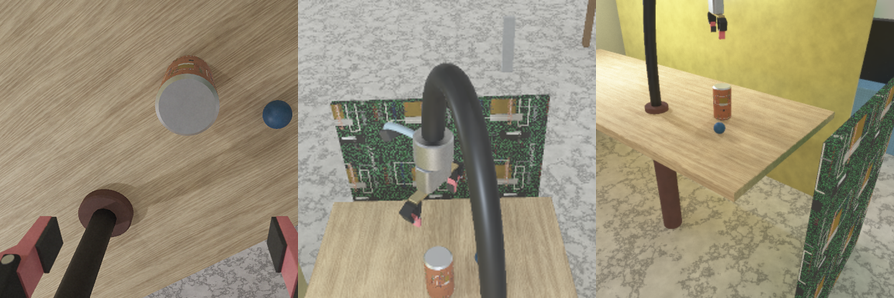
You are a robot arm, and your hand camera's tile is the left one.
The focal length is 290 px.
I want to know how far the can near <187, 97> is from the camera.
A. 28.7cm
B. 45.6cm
A
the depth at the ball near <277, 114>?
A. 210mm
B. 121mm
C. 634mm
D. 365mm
D
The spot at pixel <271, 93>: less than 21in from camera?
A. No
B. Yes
B
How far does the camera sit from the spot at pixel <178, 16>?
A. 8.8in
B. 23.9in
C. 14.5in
C
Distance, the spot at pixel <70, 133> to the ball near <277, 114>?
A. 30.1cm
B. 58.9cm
A
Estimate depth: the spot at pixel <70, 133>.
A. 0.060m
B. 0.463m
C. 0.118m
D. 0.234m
B
